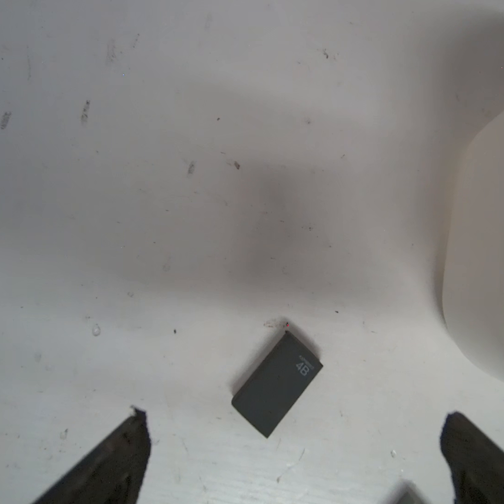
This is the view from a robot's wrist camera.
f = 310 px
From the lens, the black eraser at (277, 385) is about 15.8 cm away.
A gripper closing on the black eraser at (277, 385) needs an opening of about 2.7 cm.
